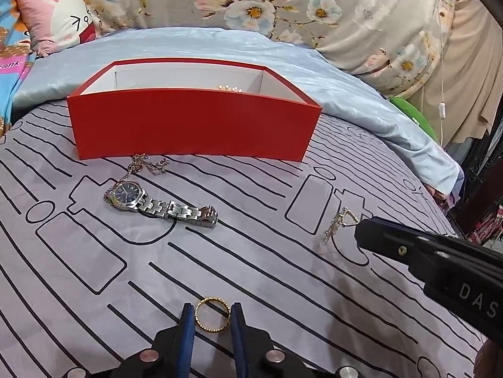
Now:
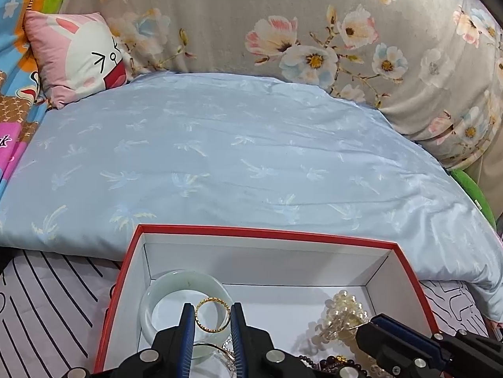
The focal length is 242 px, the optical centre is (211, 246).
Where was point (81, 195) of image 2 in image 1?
[78, 72]
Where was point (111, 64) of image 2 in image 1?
[85, 25]
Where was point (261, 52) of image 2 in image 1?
[208, 9]
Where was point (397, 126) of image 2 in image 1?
[333, 62]
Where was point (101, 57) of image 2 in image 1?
[77, 19]
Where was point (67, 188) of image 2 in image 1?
[69, 72]
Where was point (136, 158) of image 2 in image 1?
[110, 59]
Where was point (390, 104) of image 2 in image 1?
[326, 44]
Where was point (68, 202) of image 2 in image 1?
[71, 75]
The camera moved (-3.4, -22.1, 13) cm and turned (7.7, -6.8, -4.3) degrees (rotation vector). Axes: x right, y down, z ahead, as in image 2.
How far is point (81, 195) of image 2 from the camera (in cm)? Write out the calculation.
Same point in image 1: (78, 72)
Lens distortion: too large to triangulate
Depth: about 22.5 cm
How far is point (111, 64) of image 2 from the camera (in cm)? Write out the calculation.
Same point in image 1: (85, 25)
Lens distortion: too large to triangulate
Depth: about 55.7 cm
